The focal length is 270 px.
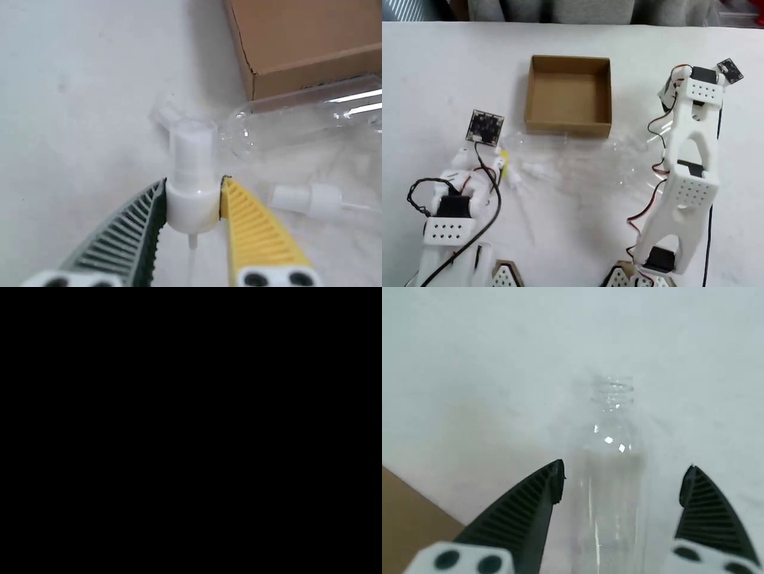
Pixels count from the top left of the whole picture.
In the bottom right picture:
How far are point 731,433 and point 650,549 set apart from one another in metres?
0.09

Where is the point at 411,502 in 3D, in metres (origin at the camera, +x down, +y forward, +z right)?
(0.051, 0.186, -0.108)

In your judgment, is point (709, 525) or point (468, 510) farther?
point (468, 510)

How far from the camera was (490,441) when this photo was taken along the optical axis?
175 mm

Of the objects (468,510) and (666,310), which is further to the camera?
(468,510)

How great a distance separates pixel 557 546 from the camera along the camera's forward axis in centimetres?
18.9

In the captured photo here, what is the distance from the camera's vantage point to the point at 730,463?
0.484ft

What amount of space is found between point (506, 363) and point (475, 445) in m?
0.06

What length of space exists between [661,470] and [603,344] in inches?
3.08

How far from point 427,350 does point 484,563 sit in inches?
5.50

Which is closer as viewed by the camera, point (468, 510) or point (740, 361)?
point (740, 361)

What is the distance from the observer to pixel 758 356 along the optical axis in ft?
0.43

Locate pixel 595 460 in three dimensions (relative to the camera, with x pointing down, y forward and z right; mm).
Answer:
(20, 164, 16)

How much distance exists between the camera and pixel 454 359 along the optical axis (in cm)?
16.3

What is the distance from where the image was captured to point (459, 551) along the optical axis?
7.6 cm

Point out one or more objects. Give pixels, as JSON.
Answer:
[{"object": "clear plastic bottle", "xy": [612, 461]}]

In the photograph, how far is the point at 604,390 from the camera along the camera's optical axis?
0.15m

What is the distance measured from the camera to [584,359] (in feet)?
0.48
